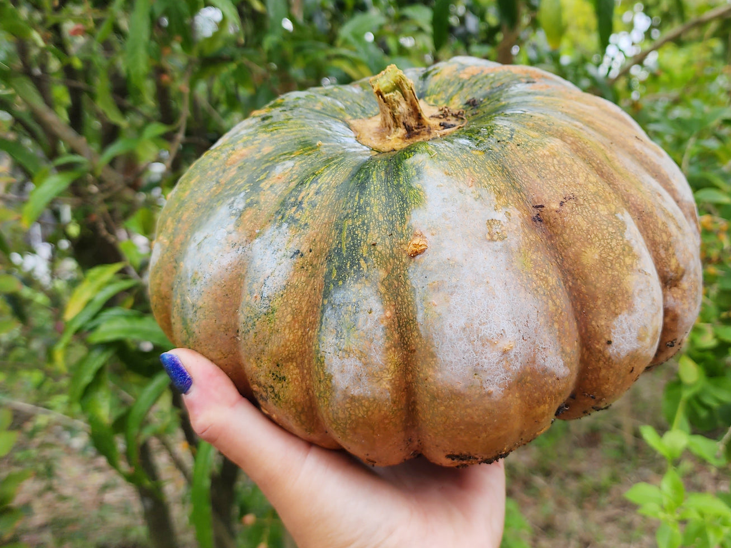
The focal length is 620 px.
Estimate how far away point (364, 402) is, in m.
0.30
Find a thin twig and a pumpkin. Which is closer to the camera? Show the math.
Thin twig: pixel (686, 28), depth ~ 57.1 cm
Pumpkin: pixel (432, 259), depth ~ 29.5 cm
Depths: 29.5 < 57.1
Closer: pumpkin
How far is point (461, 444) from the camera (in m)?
0.30
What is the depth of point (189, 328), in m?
0.34
